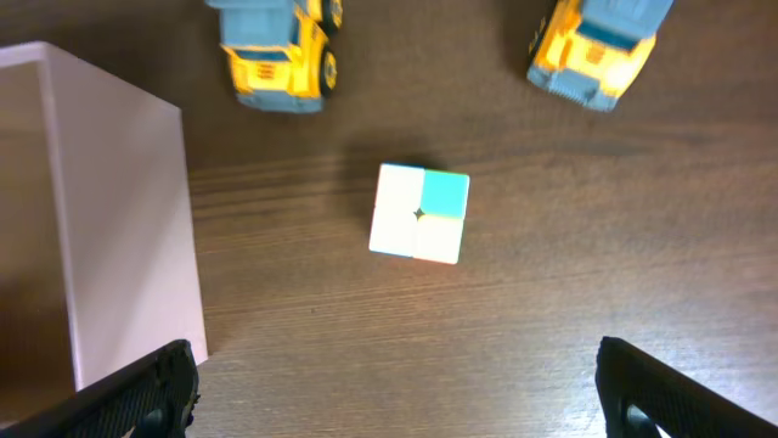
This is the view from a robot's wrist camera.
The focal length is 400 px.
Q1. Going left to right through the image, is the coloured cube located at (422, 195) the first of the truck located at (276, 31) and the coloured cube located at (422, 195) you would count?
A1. No

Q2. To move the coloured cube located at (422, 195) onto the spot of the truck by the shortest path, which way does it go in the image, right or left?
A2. Left

